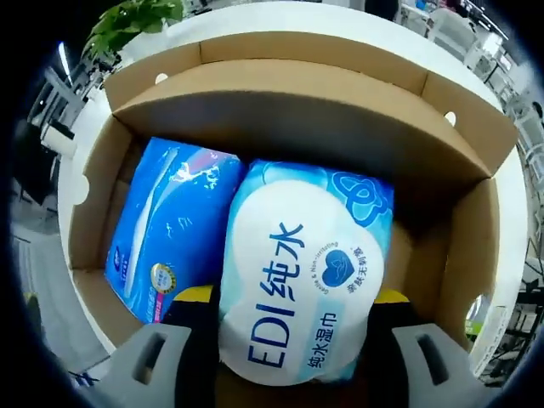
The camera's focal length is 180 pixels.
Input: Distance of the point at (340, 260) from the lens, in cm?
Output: 7.5 cm, roughly.
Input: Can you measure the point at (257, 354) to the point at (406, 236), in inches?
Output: Just about 5.3 in.
